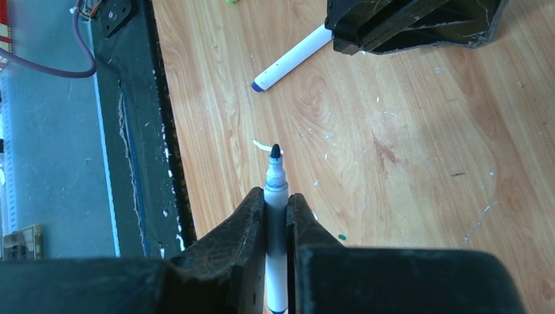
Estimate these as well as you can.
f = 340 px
1. Compared to the uncapped white pen at [275, 176], how much farther from the lens is the surface at [485, 91]? Use a full sentence.
Depth-wise, the surface at [485, 91] exceeds the uncapped white pen at [275, 176] by 66 mm.
2. which is deeper the surface at [12, 201] or the surface at [298, 171]
Use a full sentence.
Between the surface at [12, 201] and the surface at [298, 171], the greater distance from the camera belongs to the surface at [12, 201].
3. Where along the depth axis is the surface at [48, 197], counting from the camera? Use a full sentence.
Judging by eye, the surface at [48, 197] is 552 mm from the camera.
4. Is the surface at [519, 42] in excess of 300 mm from the lens? (yes/no)
no
5. Which is closer to the camera if you compare the surface at [3, 157] and the surface at [170, 48]? Use a full sentence.
Of the surface at [3, 157] and the surface at [170, 48], nearest the camera position is the surface at [170, 48].
